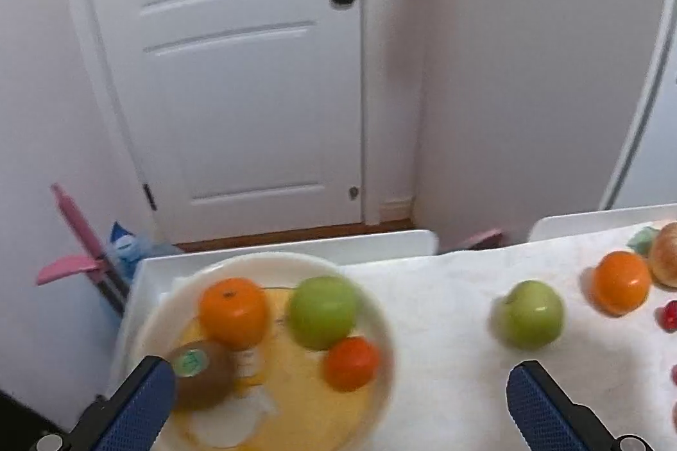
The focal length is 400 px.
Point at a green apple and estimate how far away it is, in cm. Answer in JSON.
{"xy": [322, 305], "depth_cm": 27.7}
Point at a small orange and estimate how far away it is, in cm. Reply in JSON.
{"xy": [622, 280], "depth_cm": 29.1}
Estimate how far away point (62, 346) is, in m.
0.735
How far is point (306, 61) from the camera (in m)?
1.030
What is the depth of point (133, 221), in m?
1.237
